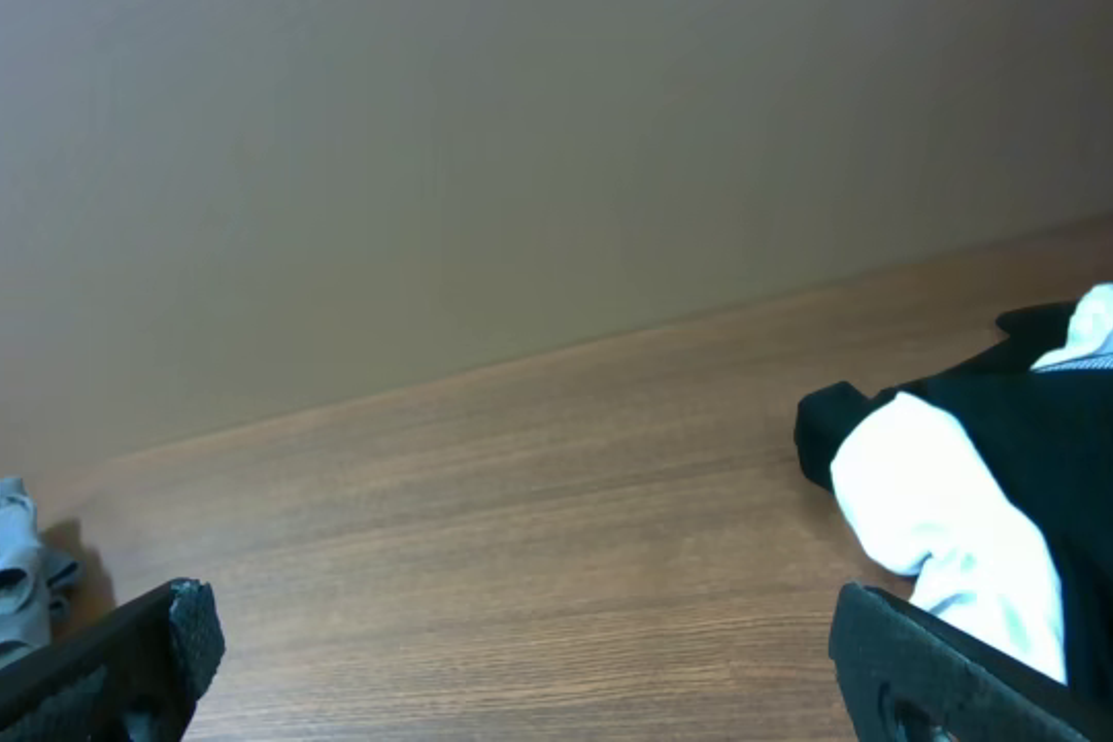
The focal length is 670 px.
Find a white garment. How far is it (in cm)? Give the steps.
Location: (940, 528)
Endpoints: (915, 586), (1018, 510)
Size in pixels = √((1018 − 915)² + (586 − 510)²) = 128 px
True size ≈ 5.3 cm
Depth = focal length × true size / size in pixels = 670 × 5.3 / 128 = 27.7 cm
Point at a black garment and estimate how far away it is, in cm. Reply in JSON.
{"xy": [1078, 433], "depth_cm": 32.0}
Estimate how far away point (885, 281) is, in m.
0.552
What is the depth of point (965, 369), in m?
0.412
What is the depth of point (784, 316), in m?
0.555
